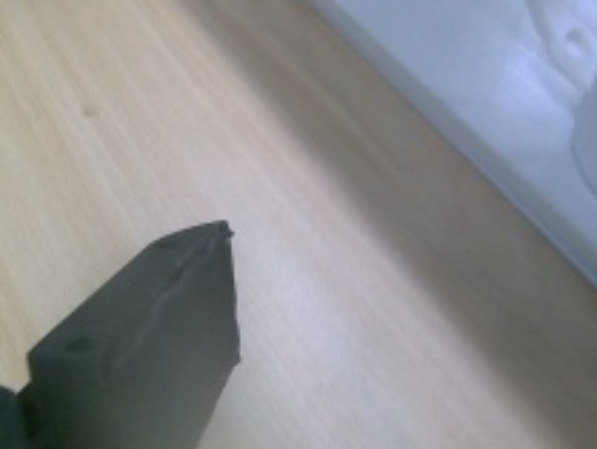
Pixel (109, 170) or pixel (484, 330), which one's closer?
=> Pixel (484, 330)
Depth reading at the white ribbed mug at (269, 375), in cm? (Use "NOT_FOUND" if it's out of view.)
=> NOT_FOUND
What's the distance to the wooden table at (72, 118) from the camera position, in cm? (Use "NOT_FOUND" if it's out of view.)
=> Roughly 23.1 cm
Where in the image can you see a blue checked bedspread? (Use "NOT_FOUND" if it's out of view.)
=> NOT_FOUND
